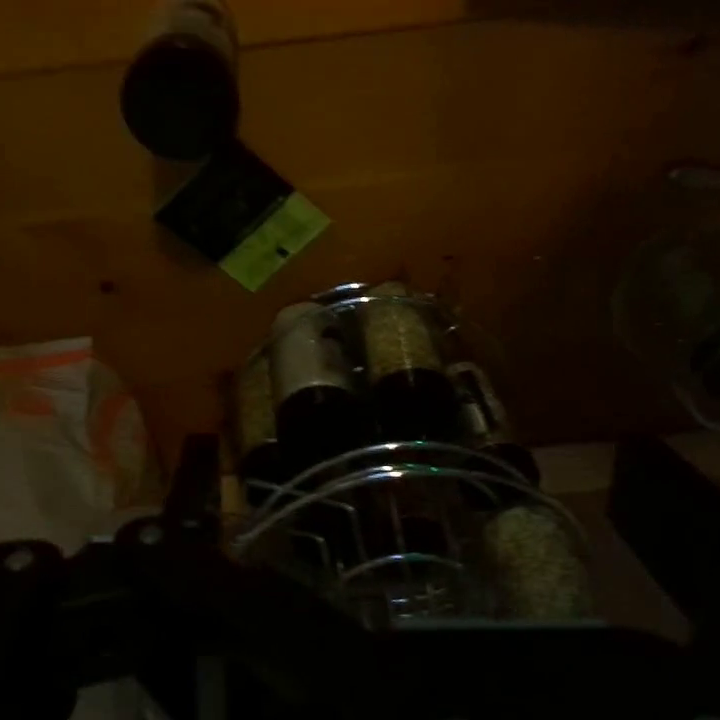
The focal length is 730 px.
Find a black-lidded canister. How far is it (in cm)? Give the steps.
Position in the image: (181, 101)
Edge pixels: (124, 80), (236, 80)
Apparent size = 236 - 124 = 112 px
Real size ≈ 4.1 cm
Distance = focal length × real size / apparent size = 730 × 4.1 / 112 = 26.7 cm
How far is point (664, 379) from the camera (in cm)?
50.1
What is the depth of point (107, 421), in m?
0.43
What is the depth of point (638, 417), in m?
0.52
